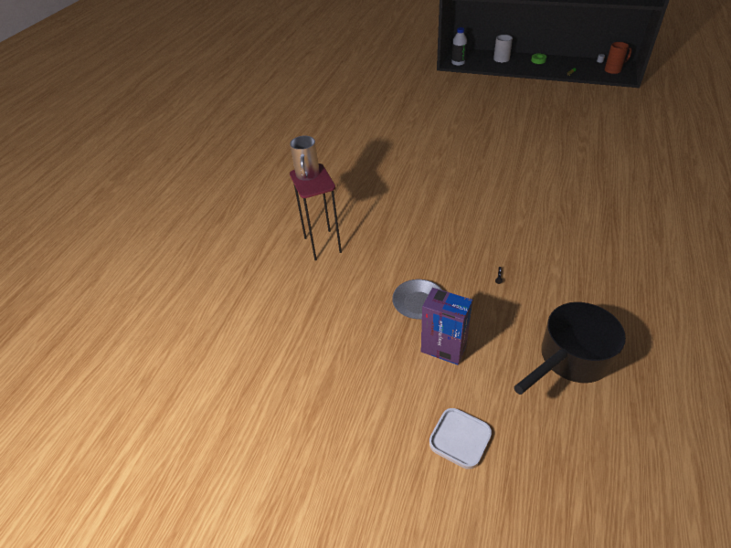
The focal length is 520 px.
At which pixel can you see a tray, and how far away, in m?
(460, 438), 1.120 m

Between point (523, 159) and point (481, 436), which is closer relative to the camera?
point (481, 436)

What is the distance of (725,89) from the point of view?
6.816 ft

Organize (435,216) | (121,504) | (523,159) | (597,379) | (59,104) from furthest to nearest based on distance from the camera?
(59,104) → (523,159) → (435,216) → (597,379) → (121,504)

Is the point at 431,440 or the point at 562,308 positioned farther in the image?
the point at 562,308

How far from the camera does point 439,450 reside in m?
1.093

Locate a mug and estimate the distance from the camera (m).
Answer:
(304, 157), 1.346 m

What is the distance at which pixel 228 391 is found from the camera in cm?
124.1

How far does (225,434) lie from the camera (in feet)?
3.819

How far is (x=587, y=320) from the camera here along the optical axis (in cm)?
127.4

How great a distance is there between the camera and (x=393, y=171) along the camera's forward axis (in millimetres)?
1825

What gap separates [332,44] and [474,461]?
2227 mm

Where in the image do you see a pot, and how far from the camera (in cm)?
[579,339], 127.9 cm

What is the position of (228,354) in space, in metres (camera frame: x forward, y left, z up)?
(1.316, 0.349, -0.207)

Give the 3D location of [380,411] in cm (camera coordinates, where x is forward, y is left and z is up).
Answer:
(118.0, -3.5, -31.5)

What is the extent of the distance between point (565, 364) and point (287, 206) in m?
0.999

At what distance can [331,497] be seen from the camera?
1053 mm

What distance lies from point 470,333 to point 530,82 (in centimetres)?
139.7

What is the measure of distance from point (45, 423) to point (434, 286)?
101.4cm

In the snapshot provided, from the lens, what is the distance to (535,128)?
196.2 centimetres

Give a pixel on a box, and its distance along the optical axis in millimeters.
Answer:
(445,325), 1167 millimeters
